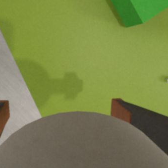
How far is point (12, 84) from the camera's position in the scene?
0.18 m

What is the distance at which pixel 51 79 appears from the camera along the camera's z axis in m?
0.19

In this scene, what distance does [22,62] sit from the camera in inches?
6.77

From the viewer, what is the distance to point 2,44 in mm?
157

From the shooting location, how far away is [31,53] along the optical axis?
172mm
